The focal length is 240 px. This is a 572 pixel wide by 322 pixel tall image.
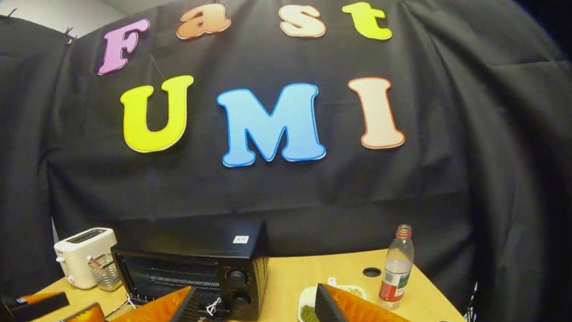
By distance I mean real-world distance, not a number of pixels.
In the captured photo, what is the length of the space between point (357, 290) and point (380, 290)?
0.066 meters

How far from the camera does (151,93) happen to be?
764 mm

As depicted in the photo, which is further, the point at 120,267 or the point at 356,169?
the point at 356,169

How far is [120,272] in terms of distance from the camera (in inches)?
13.70

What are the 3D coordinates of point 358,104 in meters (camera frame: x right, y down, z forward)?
(0.248, -0.220, 0.754)

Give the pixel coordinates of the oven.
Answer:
(193, 265)

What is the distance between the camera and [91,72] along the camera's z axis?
0.749 metres

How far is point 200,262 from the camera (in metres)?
0.359

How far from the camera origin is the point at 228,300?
0.359 metres

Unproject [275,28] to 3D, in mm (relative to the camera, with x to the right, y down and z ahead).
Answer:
(-20, -599, 793)

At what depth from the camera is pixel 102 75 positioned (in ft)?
2.491

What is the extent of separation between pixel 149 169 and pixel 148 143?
0.111 meters

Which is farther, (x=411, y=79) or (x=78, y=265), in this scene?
(x=411, y=79)

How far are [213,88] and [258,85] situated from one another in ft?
0.523

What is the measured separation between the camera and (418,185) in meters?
0.716

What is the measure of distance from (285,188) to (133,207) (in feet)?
1.883

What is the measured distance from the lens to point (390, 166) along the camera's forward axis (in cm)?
72.7
